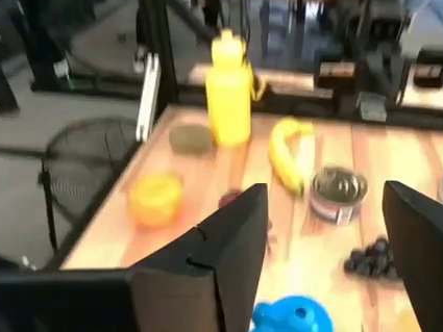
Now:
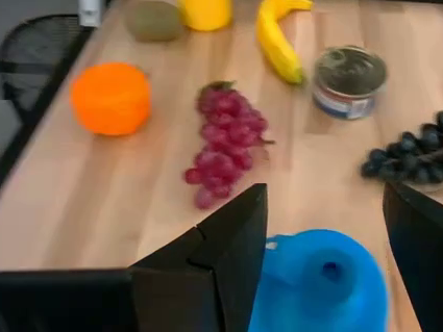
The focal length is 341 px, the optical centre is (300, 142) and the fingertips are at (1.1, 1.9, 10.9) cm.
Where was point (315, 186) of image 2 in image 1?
[306, 276]
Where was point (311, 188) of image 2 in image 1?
[302, 278]
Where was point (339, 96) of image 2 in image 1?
[330, 205]
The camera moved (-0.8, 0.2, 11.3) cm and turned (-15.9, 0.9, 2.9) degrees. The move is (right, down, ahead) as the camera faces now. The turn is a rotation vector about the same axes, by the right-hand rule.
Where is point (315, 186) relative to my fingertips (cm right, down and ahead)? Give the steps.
Match in image 1: (306, 276)
Lens distortion: small, but the parallax is too slight for a reliable depth
Estimated depth ≈ 34.3 cm
Right of the camera = (x − centre x) × depth ÷ focal length = (315 − 300) × 34.3 ÷ 341 = 1.5 cm
Down from the camera = (y − centre y) × depth ÷ focal length = (186 − 142) × 34.3 ÷ 341 = 4.4 cm
From the fingertips = (right, down, depth) − fingertips = (1.5, 4.4, 34.3) − (1.1, 1.9, 10.9) = (0.4, 2.5, 23.4) cm
Would closing now pinch that exact spot? no
